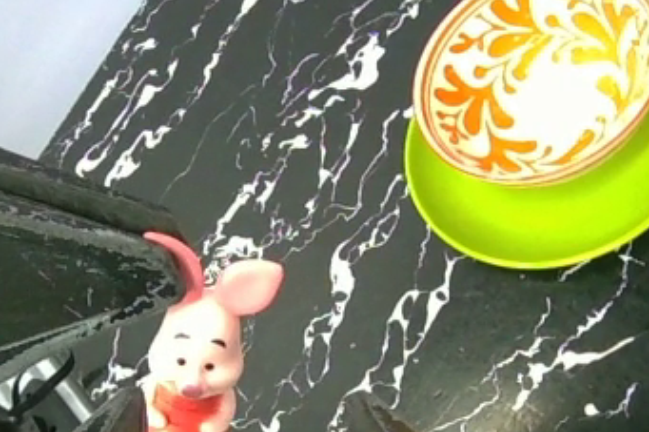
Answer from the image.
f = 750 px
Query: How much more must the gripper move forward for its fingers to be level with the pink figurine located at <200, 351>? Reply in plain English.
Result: Still 0.010m.
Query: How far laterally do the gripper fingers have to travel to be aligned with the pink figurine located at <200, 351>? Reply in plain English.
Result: Best guess: 0.009m left.
